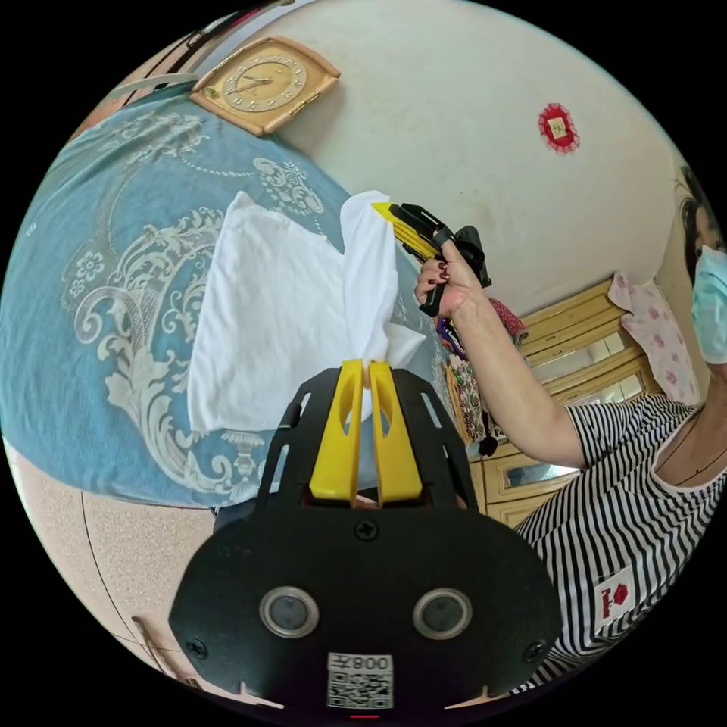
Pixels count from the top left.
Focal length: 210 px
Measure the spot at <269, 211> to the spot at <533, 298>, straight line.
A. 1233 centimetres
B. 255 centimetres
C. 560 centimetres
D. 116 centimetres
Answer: B
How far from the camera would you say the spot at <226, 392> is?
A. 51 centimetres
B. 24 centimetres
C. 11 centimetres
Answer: B
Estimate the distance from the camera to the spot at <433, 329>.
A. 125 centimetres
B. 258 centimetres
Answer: A
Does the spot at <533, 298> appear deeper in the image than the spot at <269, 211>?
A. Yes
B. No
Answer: A
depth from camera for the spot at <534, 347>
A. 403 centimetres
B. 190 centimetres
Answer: B
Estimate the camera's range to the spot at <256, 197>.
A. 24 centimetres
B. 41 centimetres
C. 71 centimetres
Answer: B
